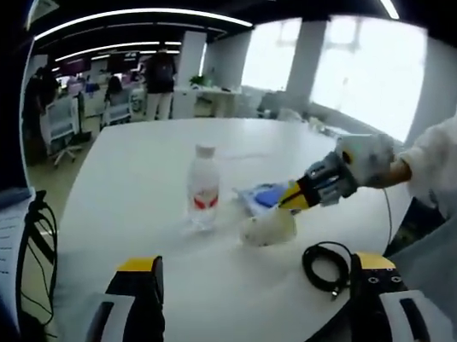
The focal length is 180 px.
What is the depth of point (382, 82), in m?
1.757
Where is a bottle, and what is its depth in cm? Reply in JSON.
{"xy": [203, 188], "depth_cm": 29.8}
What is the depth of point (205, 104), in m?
4.652
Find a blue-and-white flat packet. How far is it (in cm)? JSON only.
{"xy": [266, 194], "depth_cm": 48.8}
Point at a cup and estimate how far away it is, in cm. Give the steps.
Pixel: (267, 228)
Edge pixels: (240, 232), (295, 222)
Apparent size = √((295 − 240)² + (232 − 222)²) = 56 px
Actual size ≈ 10.0 cm
Depth = focal length × actual size ÷ apparent size = 180 × 10.0 ÷ 56 = 32.1 cm
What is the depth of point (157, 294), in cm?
7.2
